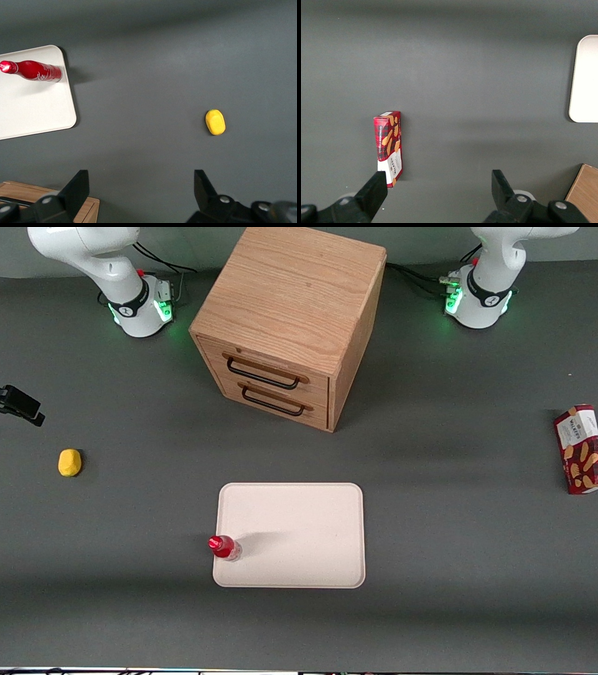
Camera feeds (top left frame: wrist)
(1) in gripper frame, up/down to the coke bottle at (33, 71)? Round it.
Solution: Shift 12 centimeters up to line up.
(2) What's the left-right separation from the fingertips to the coke bottle at (33, 71)? Round it.
Solution: Something like 29 centimeters to the left.
(3) please estimate depth for the coke bottle at (33, 71)
Round it.
Solution: It's roughly 45 centimeters from the lens.
